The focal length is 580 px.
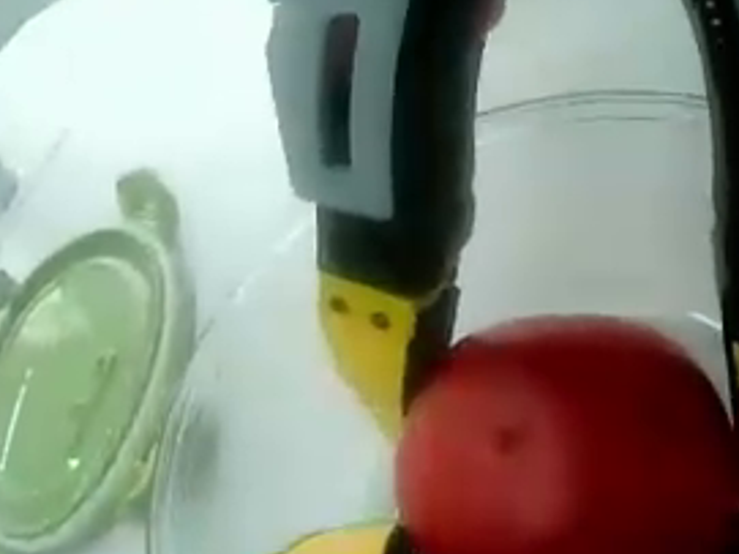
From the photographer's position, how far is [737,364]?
0.082 meters

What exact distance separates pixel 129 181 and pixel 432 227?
0.214 meters

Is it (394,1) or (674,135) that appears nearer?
(394,1)

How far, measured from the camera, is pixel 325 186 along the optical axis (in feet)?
0.354

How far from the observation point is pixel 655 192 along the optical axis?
0.173 meters

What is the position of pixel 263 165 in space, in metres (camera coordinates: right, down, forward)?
(-0.051, -0.050, 0.262)

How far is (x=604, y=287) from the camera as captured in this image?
161 millimetres

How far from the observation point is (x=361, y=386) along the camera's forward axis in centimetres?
12.8

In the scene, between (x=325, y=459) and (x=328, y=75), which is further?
(x=325, y=459)

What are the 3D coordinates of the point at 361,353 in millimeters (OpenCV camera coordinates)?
(-2, 16, 123)

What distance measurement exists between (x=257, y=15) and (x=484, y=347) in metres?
0.353

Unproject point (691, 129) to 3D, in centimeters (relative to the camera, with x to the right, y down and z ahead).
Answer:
(11.5, -5.6, 18.3)

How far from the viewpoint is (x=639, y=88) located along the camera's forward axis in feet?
0.670

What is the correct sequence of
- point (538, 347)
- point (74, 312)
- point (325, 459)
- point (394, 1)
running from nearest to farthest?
point (394, 1) → point (538, 347) → point (325, 459) → point (74, 312)

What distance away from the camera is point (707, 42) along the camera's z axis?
0.213ft

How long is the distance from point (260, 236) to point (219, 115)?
0.113 m

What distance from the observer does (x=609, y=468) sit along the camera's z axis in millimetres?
88

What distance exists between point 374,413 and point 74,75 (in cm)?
52.5

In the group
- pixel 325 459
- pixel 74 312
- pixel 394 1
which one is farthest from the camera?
pixel 74 312

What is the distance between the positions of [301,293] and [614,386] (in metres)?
0.129

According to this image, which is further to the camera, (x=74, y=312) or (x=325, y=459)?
(x=74, y=312)

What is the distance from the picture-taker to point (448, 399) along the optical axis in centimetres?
11.2

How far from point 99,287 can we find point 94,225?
5.7 cm
